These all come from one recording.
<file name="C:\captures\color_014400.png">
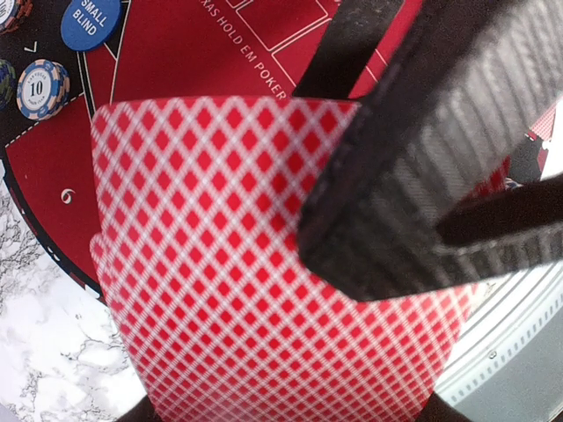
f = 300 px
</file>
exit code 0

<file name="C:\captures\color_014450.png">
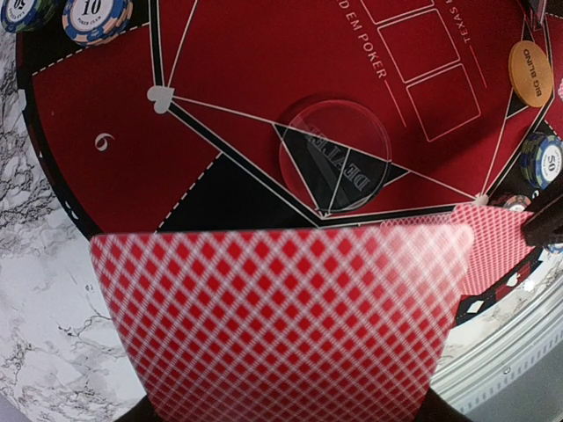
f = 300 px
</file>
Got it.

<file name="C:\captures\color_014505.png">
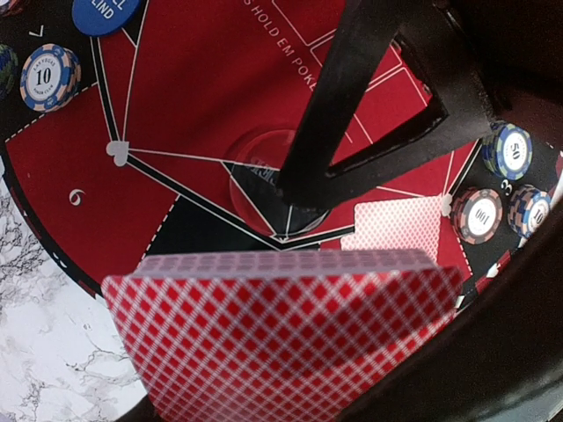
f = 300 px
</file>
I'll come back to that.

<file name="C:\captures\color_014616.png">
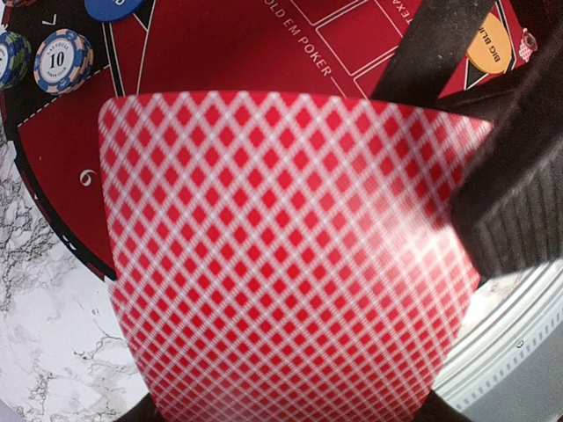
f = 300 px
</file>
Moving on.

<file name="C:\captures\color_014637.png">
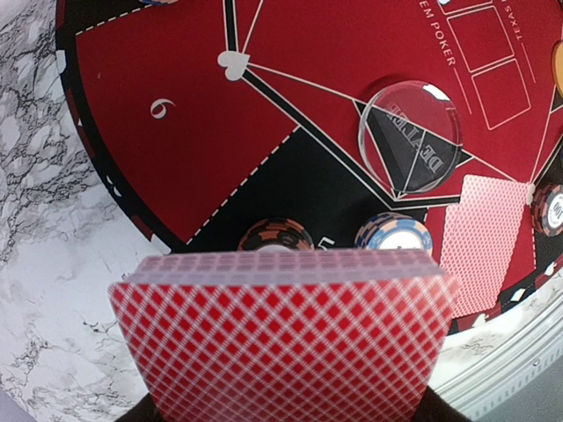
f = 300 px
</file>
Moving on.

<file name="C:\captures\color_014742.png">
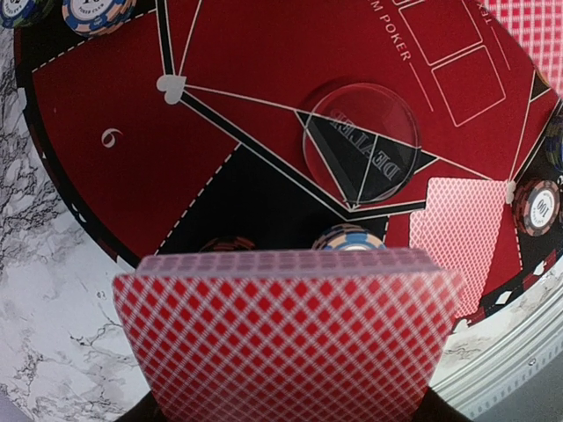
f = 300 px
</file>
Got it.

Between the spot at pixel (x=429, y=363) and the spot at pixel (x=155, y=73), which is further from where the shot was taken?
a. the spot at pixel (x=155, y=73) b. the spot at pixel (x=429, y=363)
a
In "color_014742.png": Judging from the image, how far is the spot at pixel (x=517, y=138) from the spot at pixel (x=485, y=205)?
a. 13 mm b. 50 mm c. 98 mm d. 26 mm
b
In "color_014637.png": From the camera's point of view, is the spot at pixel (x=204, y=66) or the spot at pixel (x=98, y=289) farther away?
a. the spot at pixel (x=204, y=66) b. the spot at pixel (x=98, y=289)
b
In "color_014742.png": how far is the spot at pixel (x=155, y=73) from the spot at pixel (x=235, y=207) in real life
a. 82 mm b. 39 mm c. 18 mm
a
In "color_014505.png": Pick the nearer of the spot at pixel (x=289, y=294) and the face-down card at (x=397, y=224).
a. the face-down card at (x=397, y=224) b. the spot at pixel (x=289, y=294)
b
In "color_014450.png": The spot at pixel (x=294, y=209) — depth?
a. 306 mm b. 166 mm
b
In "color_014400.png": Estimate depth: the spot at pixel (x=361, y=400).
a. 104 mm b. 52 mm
b
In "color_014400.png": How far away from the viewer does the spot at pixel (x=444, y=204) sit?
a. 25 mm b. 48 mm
a
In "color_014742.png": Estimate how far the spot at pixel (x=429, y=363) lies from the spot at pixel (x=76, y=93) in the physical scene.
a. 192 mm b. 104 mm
a
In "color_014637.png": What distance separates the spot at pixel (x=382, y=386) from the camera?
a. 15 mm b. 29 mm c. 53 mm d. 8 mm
c
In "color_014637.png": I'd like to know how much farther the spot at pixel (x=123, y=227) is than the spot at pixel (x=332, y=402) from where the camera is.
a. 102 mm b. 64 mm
a
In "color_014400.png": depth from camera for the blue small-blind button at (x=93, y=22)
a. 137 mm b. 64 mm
a
